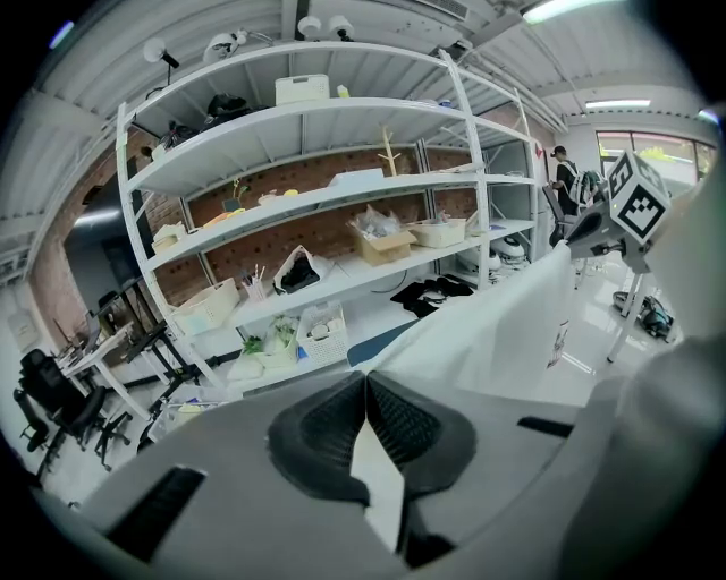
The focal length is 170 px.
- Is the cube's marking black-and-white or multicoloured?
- Black-and-white
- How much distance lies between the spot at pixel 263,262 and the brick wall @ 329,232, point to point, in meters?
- about 0.57 m
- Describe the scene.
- A wide fisheye view shows a bright workspace with a large white shelving unit holding baskets, a cardboard box and other assorted items. Dark gripper fingers are in the foreground, with a desk and office chair on the left. On the right, a person stands in the background near some windows.
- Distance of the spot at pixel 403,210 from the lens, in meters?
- about 1.45 m
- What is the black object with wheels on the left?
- It is an office chair.
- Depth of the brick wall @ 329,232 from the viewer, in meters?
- about 1.32 m
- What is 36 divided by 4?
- 36 divided by 4 is 9.
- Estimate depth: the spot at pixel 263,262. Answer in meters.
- about 1.23 m
